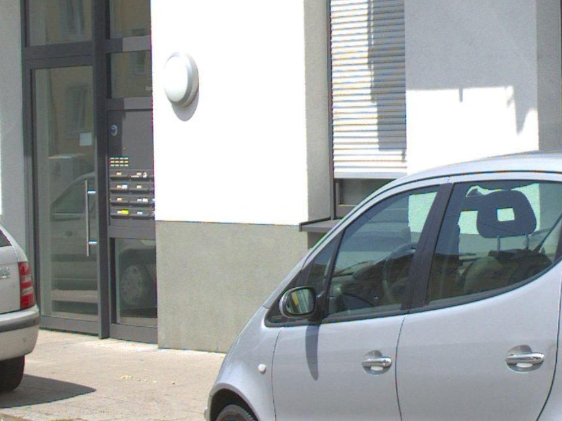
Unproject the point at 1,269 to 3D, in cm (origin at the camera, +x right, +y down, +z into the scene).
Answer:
(-176, 37, 1405)

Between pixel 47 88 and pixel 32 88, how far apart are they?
0.19 meters

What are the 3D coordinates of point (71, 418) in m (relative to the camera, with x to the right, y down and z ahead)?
(-1.27, 1.26, 13.52)

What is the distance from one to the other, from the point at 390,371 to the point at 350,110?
6438mm

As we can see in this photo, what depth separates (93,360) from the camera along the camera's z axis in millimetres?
16468

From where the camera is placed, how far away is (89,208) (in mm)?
19322

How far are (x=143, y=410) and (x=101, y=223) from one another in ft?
19.2

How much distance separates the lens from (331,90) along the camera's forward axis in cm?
1516

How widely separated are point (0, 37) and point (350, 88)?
4.76 meters

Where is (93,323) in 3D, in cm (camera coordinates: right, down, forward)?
(-153, 92, 1825)

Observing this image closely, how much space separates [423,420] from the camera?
27.6 feet

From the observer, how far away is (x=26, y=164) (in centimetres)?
1877

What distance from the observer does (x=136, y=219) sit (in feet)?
57.6

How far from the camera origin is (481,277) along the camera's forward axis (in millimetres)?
8474

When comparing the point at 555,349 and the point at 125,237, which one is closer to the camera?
the point at 555,349

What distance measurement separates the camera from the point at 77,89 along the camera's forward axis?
1925 centimetres

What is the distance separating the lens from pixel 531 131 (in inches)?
525

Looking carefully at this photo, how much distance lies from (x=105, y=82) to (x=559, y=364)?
12169mm

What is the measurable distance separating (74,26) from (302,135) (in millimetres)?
4520
